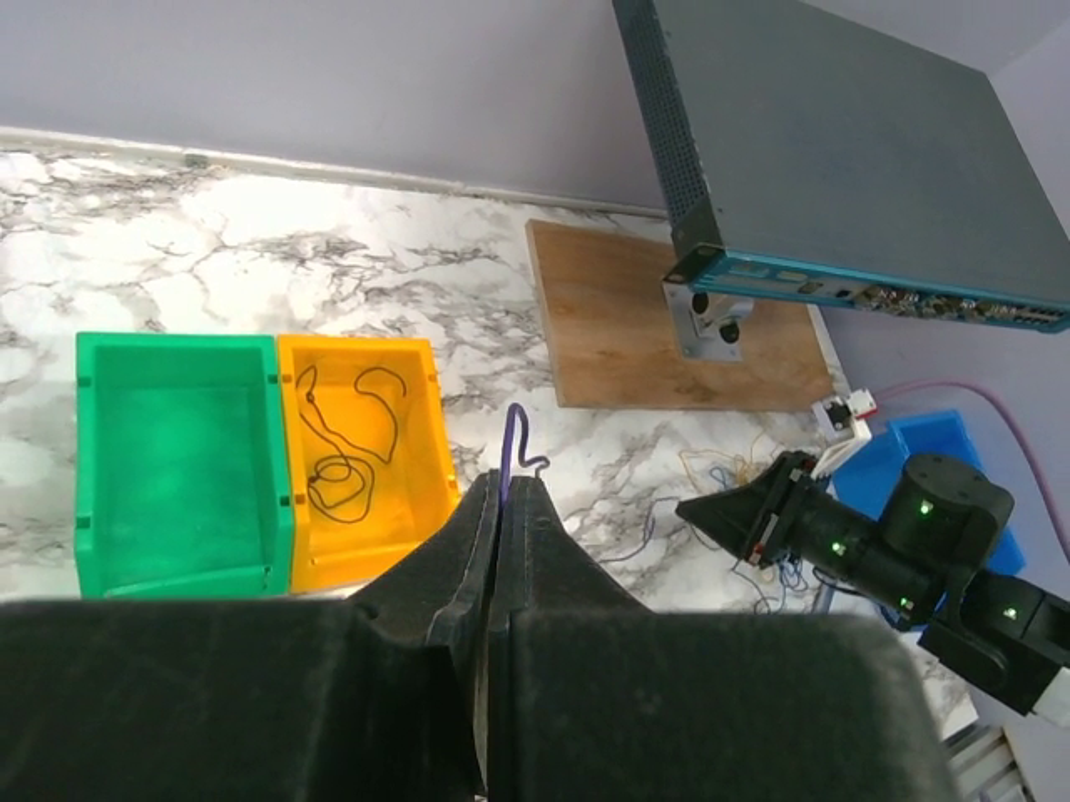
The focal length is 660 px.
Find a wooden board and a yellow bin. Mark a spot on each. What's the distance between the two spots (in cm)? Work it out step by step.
Wooden board: at (614, 355), depth ≈ 71.8 cm
Yellow bin: at (373, 477), depth ≈ 54.8 cm
Difference across the image ≈ 24.9 cm
Depth difference = 71.8 − 54.8 = 17.0 cm
Distance = √(difference across the image² + depth difference²) = √(24.9² + 17.0²) = 30.1 cm
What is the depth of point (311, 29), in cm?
50.7
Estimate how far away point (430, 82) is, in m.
0.59
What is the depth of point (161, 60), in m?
0.50
